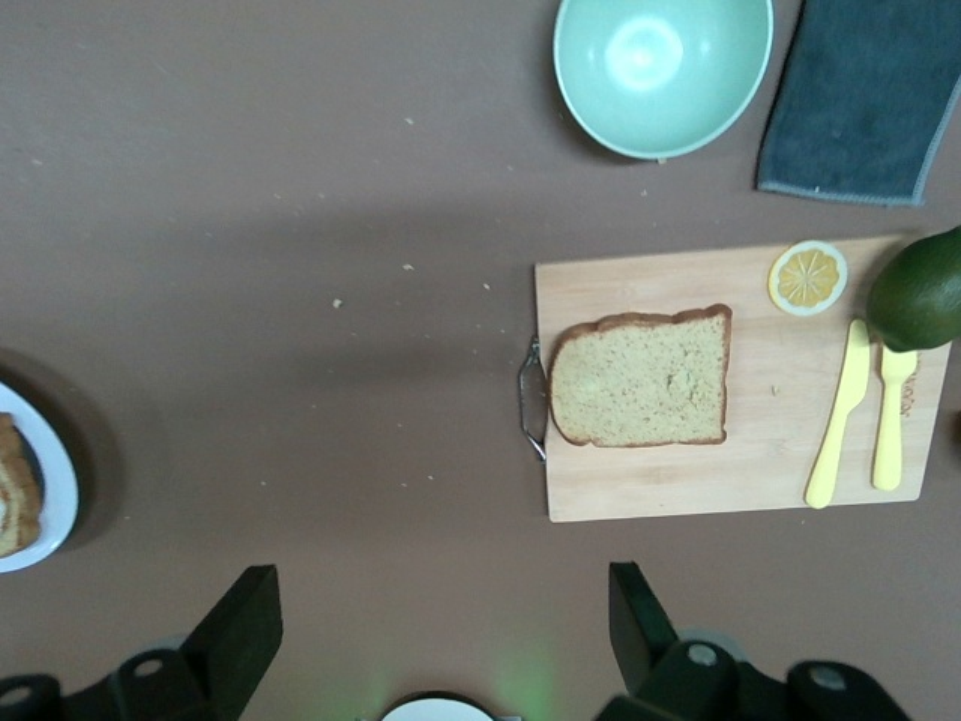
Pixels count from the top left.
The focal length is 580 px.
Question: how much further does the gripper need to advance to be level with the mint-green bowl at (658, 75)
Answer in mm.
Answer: 264 mm

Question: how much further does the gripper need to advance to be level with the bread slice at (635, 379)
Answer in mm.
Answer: 301 mm

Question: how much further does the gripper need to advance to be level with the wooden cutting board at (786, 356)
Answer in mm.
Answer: 308 mm

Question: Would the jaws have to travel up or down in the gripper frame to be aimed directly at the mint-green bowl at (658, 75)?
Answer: up

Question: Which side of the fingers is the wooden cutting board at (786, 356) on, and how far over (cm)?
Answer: 25.9 cm right

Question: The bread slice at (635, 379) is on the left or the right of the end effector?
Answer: right

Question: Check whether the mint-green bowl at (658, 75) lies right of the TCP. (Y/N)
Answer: Y

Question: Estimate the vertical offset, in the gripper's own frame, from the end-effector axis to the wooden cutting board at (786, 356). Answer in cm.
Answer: 2.9 cm up

